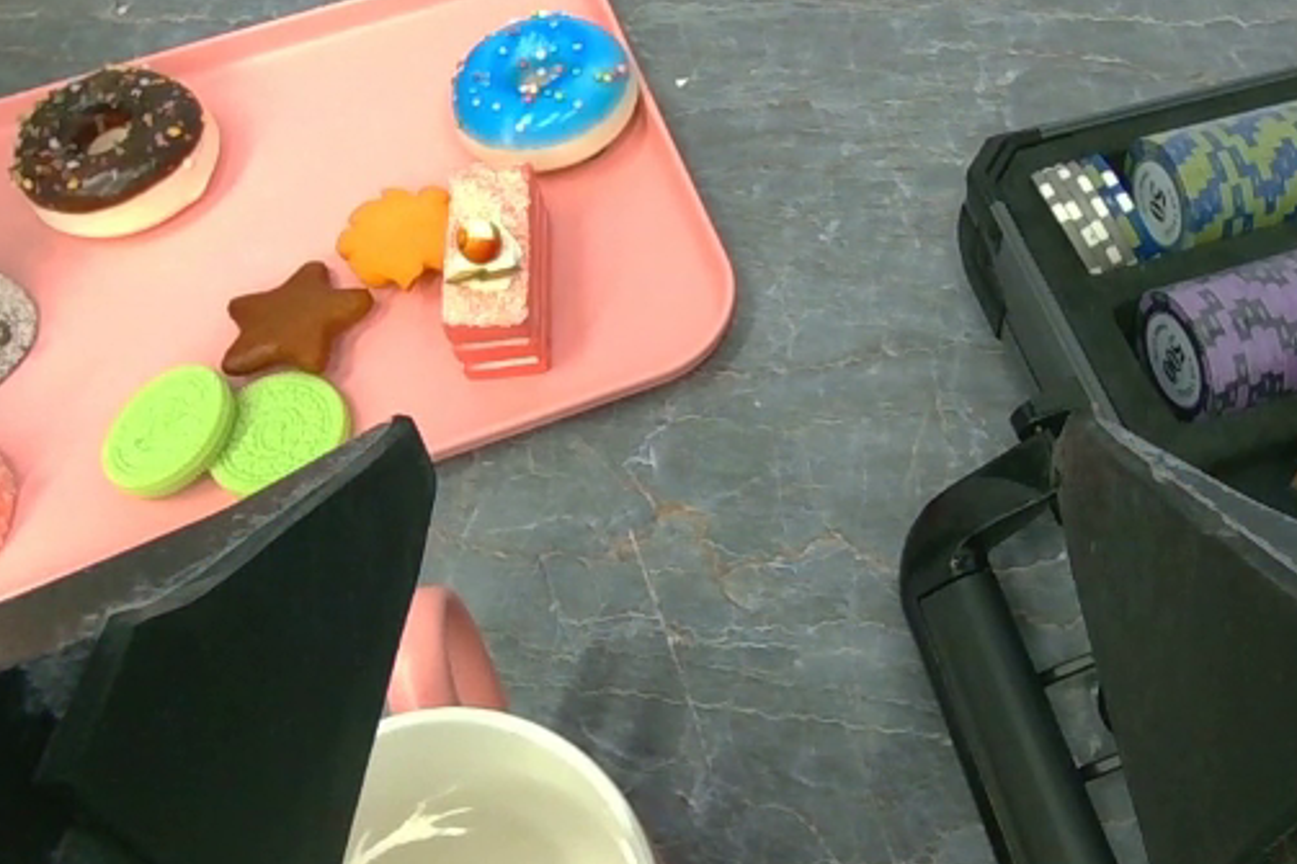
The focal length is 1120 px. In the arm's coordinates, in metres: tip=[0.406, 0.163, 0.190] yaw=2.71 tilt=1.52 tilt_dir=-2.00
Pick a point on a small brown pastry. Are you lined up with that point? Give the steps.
Small brown pastry: at (290, 321)
Spot straight below the gripper: (770, 780)
Offset right in the picture ≈ -0.157 m
Offset up in the picture ≈ 0.141 m
Picture right, in the arm's axes = (cos(yaw), sin(yaw)) = (cos(2.71), sin(2.71)) = (-0.908, 0.418)
Picture up, in the arm's axes = (-sin(yaw), cos(yaw)) = (-0.418, -0.908)
Move = offset right * picture right + offset up * picture up = -0.157 * (-0.908, 0.418) + 0.141 * (-0.418, -0.908) = (0.084, -0.194) m
Target = tip + move = (0.406, 0.163) + (0.084, -0.194) = (0.490, -0.031) m
Length of the move = sqrt(0.084^2 + (-0.194)^2) = 0.211 m
Lined up (within 0.02 m)? 0.211 >= 0.02, so no
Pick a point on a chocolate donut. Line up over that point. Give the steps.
Chocolate donut: at (109, 135)
Spot straight below the gripper: (770, 780)
Offset right in the picture ≈ -0.240 m
Offset up in the picture ≈ 0.219 m
Picture right, in the arm's axes = (cos(yaw), sin(yaw)) = (cos(2.71), sin(2.71)) = (-0.908, 0.418)
Picture up, in the arm's axes = (-sin(yaw), cos(yaw)) = (-0.418, -0.908)
Move = offset right * picture right + offset up * picture up = -0.240 * (-0.908, 0.418) + 0.219 * (-0.418, -0.908) = (0.126, -0.299) m
Target = tip + move = (0.406, 0.163) + (0.126, -0.299) = (0.532, -0.136) m
Length of the move = sqrt(0.126^2 + (-0.299)^2) = 0.324 m
Lined up before the move (within 0.02 m)? 0.324 >= 0.02, so no
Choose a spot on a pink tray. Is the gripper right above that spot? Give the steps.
Pink tray: at (321, 83)
Spot straight below the gripper: (770, 780)
Offset right in the picture ≈ -0.178 m
Offset up in the picture ≈ 0.264 m
Picture right, in the arm's axes = (cos(yaw), sin(yaw)) = (cos(2.71), sin(2.71)) = (-0.908, 0.418)
Picture up, in the arm's axes = (-sin(yaw), cos(yaw)) = (-0.418, -0.908)
Move = offset right * picture right + offset up * picture up = -0.178 * (-0.908, 0.418) + 0.264 * (-0.418, -0.908) = (0.051, -0.314) m
Target = tip + move = (0.406, 0.163) + (0.051, -0.314) = (0.457, -0.151) m
Length of the move = sqrt(0.051^2 + (-0.314)^2) = 0.318 m
Lined up (within 0.02 m)? 0.318 >= 0.02, so no
